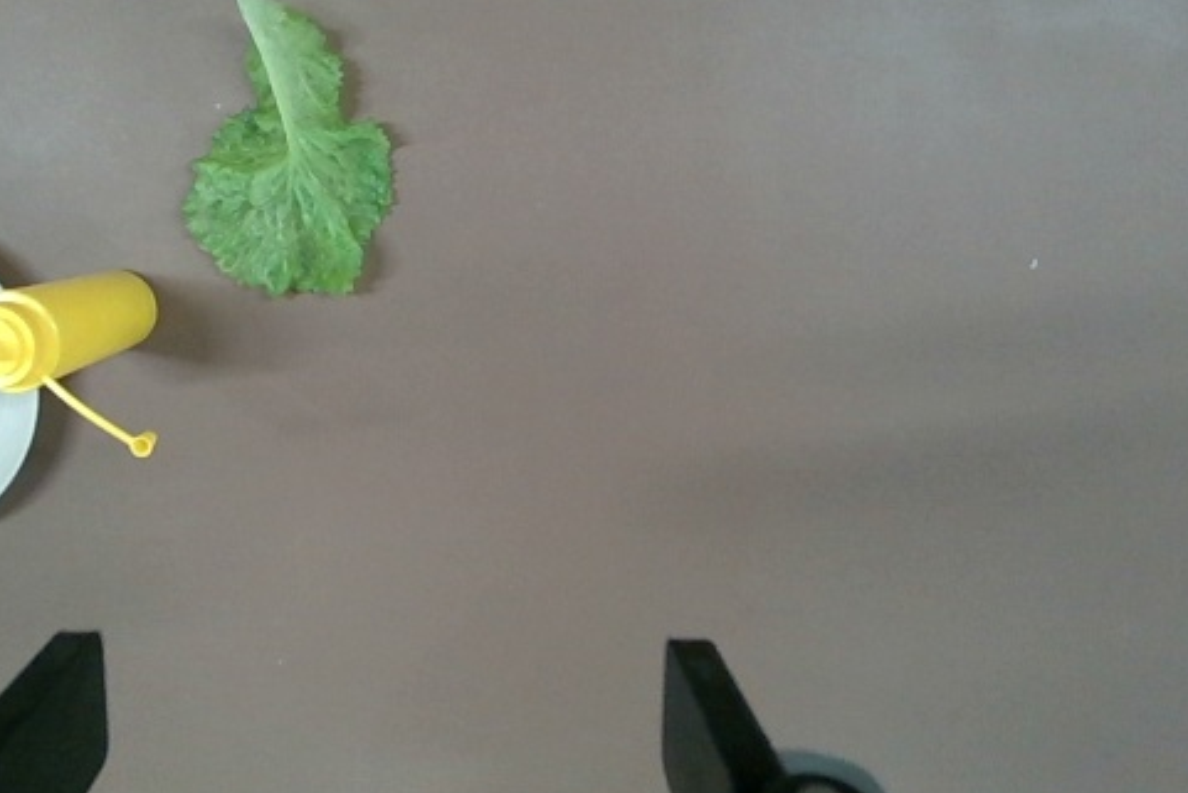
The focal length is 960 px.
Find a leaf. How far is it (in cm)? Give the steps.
Pixel: (292, 191)
Endpoints: (267, 290), (326, 45)
Apparent span = sqrt((326 - 267)**2 + (290 - 45)**2) = 252 px
True span ~ 14.4 cm
Distance from the camera = focal length * true span / apparent span = 960 * 14.4 / 252 = 54.9 cm
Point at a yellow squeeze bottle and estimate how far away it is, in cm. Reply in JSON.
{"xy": [23, 339], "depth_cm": 42.3}
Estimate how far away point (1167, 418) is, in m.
0.56
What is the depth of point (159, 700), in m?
0.61
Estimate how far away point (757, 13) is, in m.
0.53
